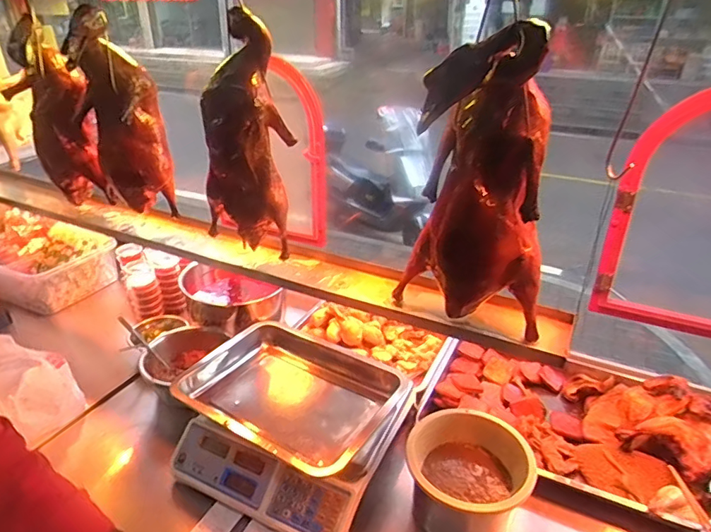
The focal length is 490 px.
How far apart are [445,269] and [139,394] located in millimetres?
778

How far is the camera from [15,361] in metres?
1.114

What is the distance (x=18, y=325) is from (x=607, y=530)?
146.8 cm

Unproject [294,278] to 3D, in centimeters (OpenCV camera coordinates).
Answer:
(-10.3, 2.1, 83.7)

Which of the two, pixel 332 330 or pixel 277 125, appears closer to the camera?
pixel 277 125

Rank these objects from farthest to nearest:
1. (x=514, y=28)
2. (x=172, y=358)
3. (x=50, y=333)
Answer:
(x=50, y=333), (x=172, y=358), (x=514, y=28)

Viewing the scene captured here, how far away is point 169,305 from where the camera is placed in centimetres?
132.9

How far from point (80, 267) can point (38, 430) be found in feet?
1.916

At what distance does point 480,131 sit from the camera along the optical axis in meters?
0.613

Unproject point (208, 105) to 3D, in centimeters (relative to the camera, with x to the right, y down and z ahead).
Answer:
(-22.5, -24.6, 75.5)

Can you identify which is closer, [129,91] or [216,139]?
[216,139]

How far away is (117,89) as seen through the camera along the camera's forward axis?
870mm

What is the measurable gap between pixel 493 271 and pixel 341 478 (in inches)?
15.76

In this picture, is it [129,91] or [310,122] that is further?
[310,122]

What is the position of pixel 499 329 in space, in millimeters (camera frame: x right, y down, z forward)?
(213, 95, 729)

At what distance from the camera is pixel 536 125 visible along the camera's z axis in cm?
59.8

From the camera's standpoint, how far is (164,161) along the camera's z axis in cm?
93.5

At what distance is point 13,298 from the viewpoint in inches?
52.45

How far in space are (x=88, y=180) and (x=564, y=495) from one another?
1.091m

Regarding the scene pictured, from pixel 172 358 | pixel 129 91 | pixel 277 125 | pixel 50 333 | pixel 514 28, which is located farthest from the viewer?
pixel 50 333

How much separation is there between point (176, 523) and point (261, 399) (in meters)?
0.233

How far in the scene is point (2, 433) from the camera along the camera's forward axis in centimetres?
59.9

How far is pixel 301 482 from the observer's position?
78.6cm
